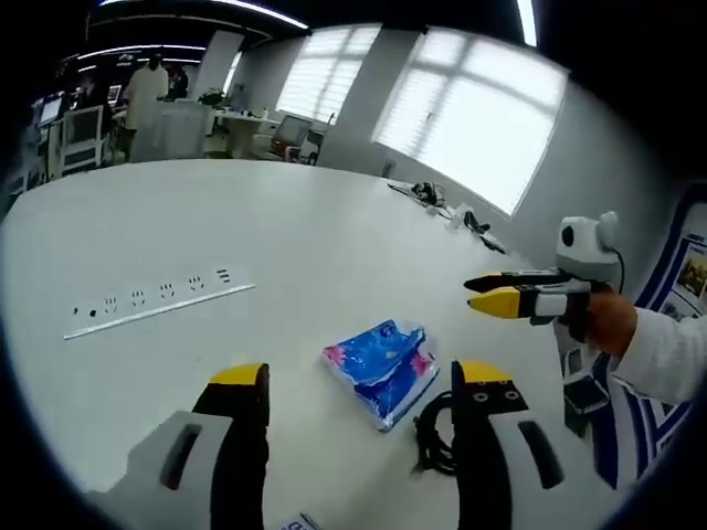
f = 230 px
pixel (548, 327) or pixel (244, 154) in front: pixel (548, 327)
camera range to pixel (301, 116): 3.07 metres
pixel (419, 278)–pixel (235, 103) distance: 6.07 metres
pixel (235, 103) distance from viewpoint: 4.00 metres
